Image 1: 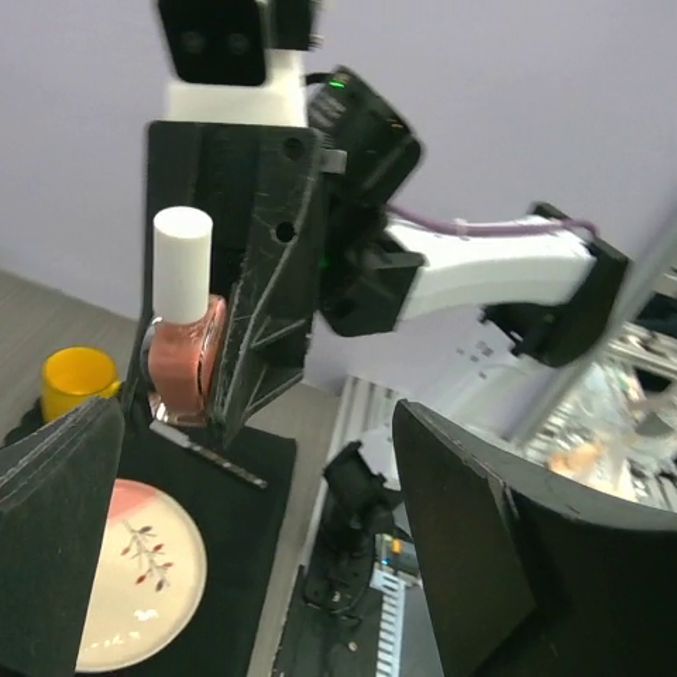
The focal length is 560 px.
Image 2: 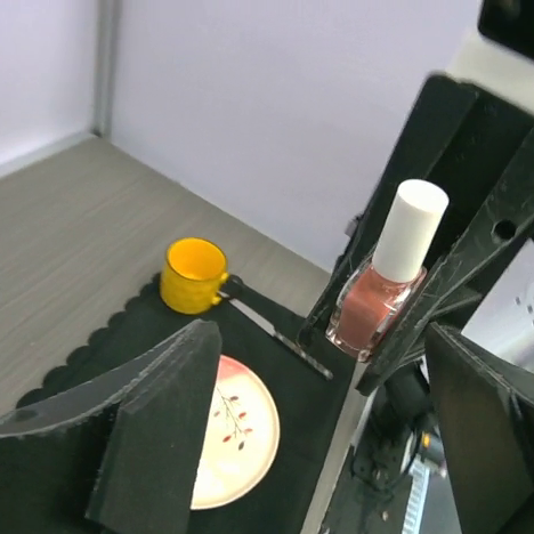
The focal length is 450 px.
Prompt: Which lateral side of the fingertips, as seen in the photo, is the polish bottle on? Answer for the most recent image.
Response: Right.

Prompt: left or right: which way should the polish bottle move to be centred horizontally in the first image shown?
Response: Right.

